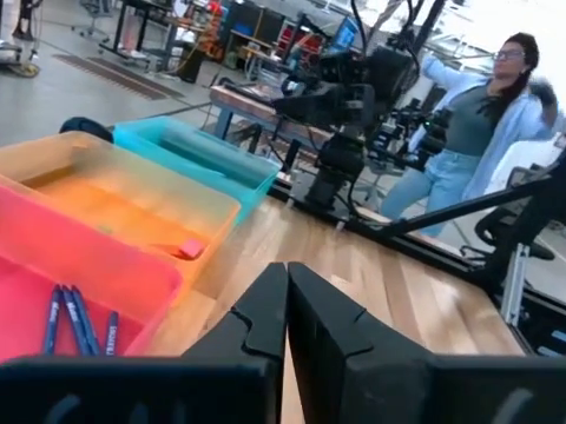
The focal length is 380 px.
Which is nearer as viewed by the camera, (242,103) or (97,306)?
(97,306)

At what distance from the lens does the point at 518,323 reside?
75.5 cm

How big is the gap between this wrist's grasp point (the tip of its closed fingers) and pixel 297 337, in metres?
0.022

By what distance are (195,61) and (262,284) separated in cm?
522.3

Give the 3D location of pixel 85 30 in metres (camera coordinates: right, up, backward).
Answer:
(-2.734, 2.519, -5.088)

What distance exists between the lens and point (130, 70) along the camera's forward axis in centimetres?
483.2

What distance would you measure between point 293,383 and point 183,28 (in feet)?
16.632

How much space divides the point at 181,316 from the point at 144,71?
5337 millimetres

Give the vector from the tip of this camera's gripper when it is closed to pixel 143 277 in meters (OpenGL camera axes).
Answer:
(-0.128, -0.039, -0.224)

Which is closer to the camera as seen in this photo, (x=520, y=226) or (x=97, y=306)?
(x=97, y=306)

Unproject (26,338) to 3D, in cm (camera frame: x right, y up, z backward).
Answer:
(-20.2, -10.0, -28.3)

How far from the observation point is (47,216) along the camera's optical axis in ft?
1.085

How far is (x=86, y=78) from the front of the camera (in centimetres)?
400.7

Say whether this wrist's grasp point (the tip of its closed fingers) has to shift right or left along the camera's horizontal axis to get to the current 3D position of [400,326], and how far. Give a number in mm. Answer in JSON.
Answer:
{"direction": "right", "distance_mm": 153}

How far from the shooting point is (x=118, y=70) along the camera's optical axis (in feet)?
15.392

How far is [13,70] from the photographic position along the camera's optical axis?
340.7 cm

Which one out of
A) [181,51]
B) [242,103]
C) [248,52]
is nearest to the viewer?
[242,103]

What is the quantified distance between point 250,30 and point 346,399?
16.102 feet

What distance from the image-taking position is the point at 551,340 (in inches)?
29.78

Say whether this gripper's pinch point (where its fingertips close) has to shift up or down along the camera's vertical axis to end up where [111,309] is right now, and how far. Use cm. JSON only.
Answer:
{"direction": "down", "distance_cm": 7.0}

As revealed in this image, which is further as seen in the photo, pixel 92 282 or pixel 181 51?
pixel 181 51

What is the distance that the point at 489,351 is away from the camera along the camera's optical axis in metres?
0.555

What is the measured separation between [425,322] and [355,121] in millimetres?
319

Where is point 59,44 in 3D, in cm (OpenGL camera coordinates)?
(-281.3, 211.5, -460.4)

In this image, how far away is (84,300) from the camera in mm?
339

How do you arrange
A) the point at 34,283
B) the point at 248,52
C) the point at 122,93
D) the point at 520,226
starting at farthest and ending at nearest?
the point at 248,52 > the point at 122,93 > the point at 520,226 > the point at 34,283

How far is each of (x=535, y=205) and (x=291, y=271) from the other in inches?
29.05
